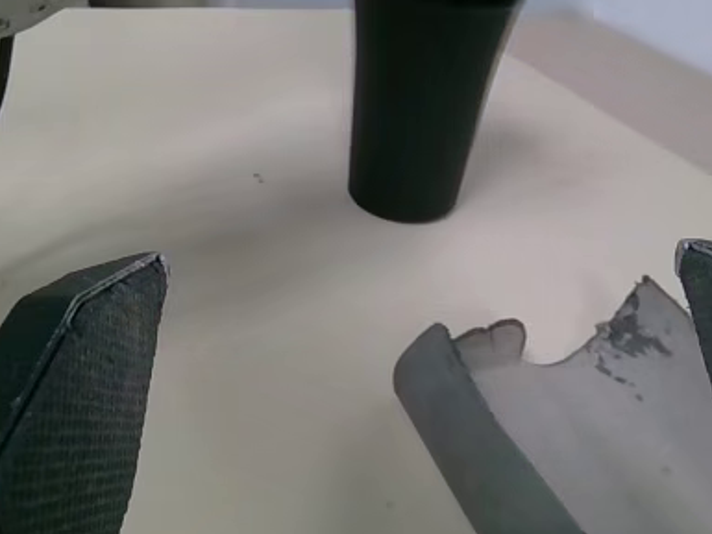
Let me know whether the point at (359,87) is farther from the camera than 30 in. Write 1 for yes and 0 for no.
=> 0
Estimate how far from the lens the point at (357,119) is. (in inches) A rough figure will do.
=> about 14 in
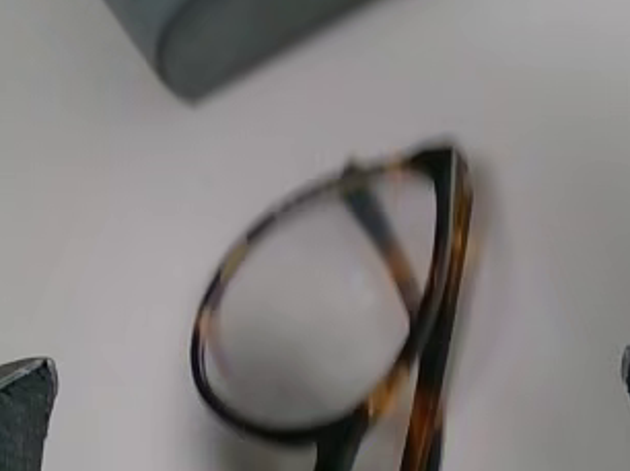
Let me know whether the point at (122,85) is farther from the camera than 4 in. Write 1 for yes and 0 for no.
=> 1
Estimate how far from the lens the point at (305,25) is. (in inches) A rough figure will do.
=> about 6 in
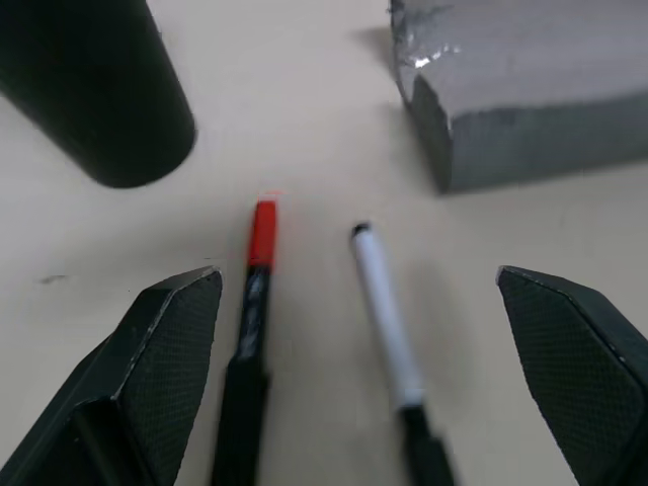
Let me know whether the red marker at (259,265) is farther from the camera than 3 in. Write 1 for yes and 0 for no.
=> 1
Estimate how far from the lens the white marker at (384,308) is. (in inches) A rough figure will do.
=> about 6 in
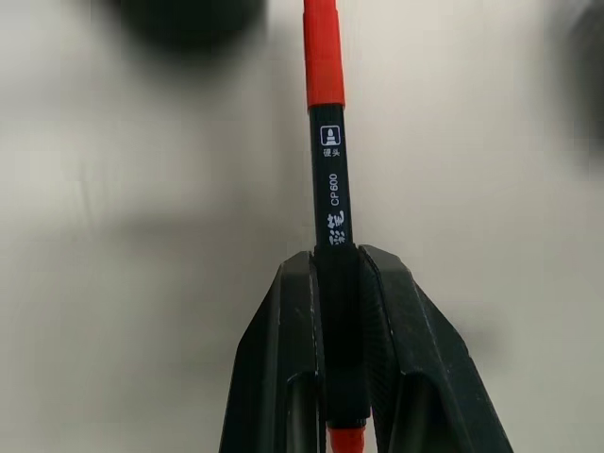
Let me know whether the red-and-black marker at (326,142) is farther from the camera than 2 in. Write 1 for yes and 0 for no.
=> 1
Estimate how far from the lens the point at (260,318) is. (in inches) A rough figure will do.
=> about 3 in
